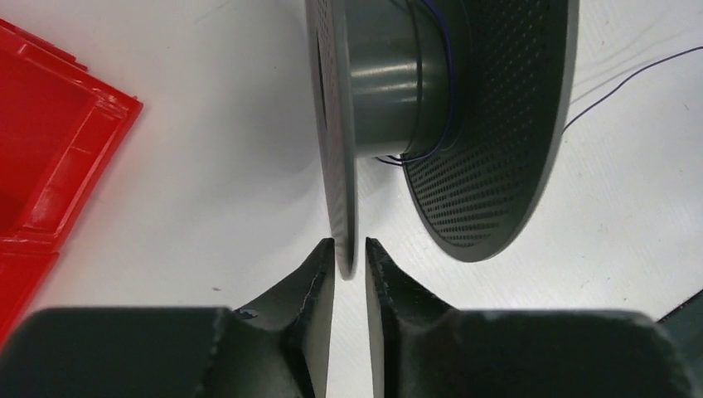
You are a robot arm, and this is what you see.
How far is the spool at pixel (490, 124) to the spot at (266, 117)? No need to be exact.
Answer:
Around 18 cm.
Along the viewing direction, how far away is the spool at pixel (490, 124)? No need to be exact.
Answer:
Around 15 cm.
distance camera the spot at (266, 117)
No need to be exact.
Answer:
Around 27 cm.
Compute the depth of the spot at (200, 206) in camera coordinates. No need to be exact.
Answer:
Around 28 cm.
